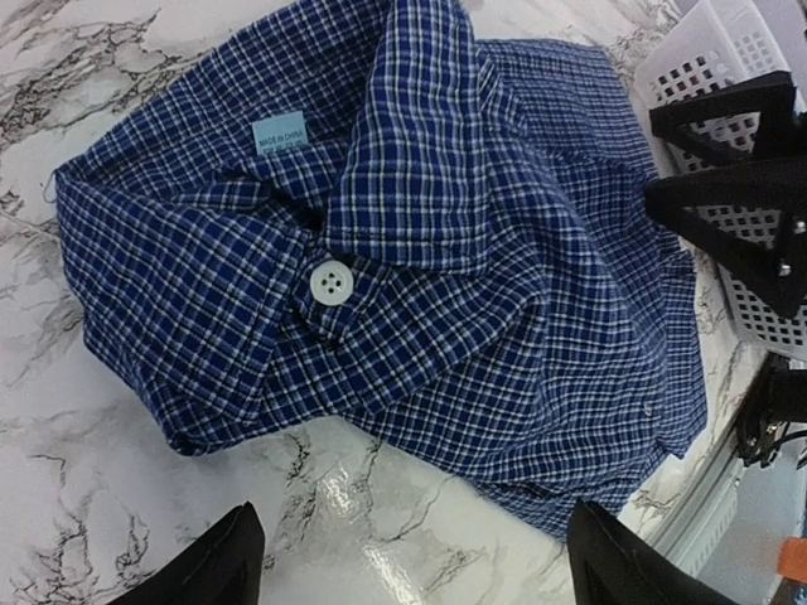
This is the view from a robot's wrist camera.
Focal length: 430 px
<question>Tell me the x, y, z offset in mm from the gripper's fingertips to the pale blue label, along camera axes x right, y up, z forward.</question>
<answer>-49, 117, 46</answer>
